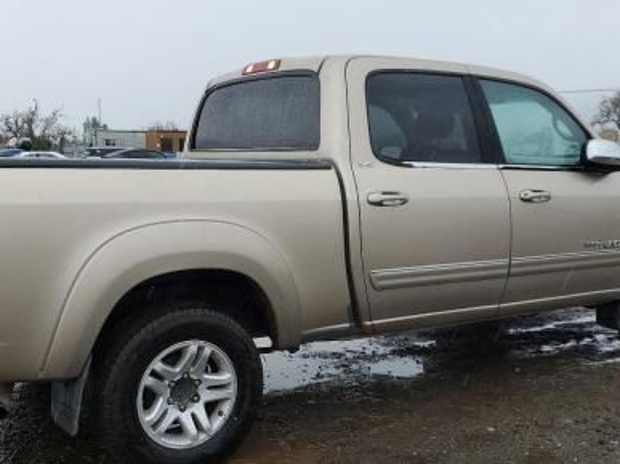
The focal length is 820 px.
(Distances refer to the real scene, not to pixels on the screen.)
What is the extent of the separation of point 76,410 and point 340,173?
1678 millimetres

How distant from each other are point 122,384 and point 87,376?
177 millimetres

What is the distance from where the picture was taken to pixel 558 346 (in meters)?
6.38

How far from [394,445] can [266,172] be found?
1527mm

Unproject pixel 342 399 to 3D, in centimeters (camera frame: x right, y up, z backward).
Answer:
(20, -102, -498)

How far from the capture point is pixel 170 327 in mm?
3526

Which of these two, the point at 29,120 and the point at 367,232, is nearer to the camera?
the point at 367,232

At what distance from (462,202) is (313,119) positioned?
2.99ft

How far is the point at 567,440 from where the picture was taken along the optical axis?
13.7ft

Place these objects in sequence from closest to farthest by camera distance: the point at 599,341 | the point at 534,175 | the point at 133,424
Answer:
the point at 133,424, the point at 534,175, the point at 599,341

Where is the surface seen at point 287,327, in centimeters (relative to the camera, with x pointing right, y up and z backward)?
(-11, -45, -388)

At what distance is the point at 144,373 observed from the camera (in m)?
3.50

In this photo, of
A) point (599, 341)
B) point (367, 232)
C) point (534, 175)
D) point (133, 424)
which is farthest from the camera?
point (599, 341)

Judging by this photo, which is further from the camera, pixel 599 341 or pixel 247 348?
pixel 599 341

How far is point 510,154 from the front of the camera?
16.0ft

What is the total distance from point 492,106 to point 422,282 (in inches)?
49.3

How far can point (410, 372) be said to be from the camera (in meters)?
5.62

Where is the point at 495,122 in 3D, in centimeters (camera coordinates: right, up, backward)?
(108, 63, -489)

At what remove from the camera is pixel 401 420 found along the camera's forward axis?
14.9 ft

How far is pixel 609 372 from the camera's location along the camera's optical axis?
556 cm

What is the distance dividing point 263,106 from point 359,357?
83.8 inches

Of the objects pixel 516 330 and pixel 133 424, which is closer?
pixel 133 424

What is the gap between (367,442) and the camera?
419 centimetres
